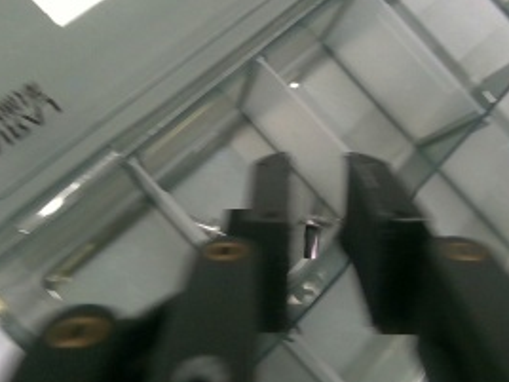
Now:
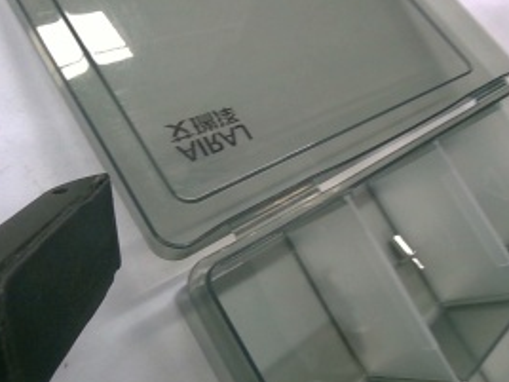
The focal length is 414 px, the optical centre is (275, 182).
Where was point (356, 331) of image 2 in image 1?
hidden
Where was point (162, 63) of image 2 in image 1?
out of view
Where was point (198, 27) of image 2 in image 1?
out of view
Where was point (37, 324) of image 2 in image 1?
on the gripper
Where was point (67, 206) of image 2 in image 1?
on the gripper
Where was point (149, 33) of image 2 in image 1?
out of view
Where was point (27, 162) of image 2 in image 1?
out of view
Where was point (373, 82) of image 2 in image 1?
out of view
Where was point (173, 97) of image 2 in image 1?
out of view
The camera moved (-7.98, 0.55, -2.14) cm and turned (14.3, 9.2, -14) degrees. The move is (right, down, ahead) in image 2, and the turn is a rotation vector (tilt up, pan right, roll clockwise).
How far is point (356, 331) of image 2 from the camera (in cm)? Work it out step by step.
Same point in image 1: hidden, so can't triangulate
Estimated depth ≈ 14.3 cm
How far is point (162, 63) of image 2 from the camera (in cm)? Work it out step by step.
Same point in image 1: out of view, so can't triangulate
Estimated depth ≈ 15.8 cm
